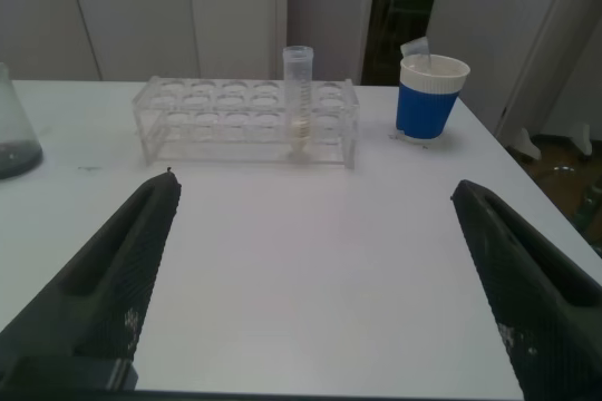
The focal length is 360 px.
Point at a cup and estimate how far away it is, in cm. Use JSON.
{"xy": [434, 76], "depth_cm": 39.5}
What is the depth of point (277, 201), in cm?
36.7
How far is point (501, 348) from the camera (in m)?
0.248
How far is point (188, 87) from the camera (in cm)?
42.3
